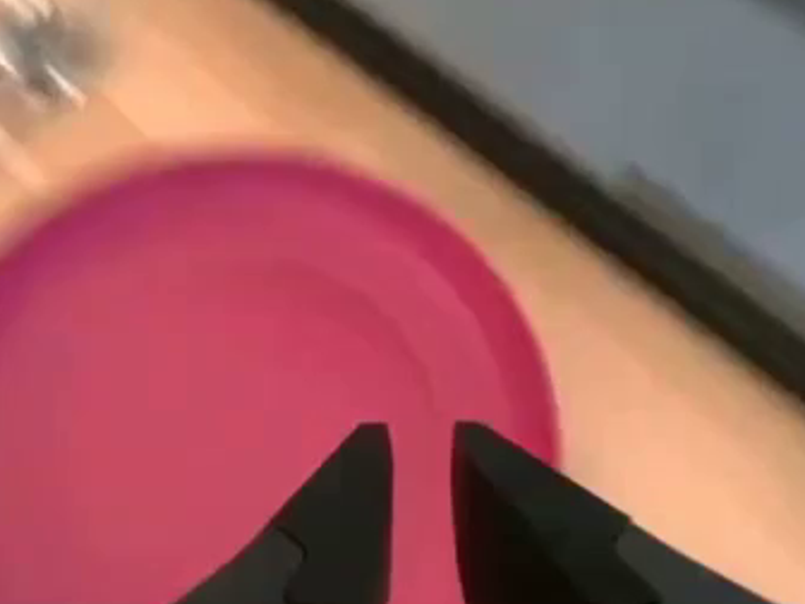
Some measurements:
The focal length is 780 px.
the plate near (195, 413) axial distance ahead of gripper:
188 mm.
the plate near (195, 413) lateral offset from the fingertips:
69 mm left.
